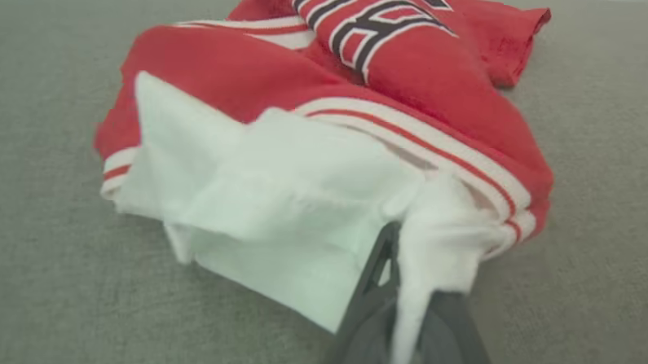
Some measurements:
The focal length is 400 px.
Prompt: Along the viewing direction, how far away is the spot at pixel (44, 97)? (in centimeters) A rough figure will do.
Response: That's 23 centimeters.

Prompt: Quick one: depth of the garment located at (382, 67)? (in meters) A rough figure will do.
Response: The garment located at (382, 67) sits about 0.16 meters away.

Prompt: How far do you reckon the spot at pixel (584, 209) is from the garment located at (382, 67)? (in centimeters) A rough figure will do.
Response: Around 12 centimeters, point to point.

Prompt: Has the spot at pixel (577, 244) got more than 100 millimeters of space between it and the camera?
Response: yes

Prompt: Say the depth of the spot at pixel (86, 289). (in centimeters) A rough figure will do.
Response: Estimated at 15 centimeters.

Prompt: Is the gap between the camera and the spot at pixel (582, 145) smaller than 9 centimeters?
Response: no

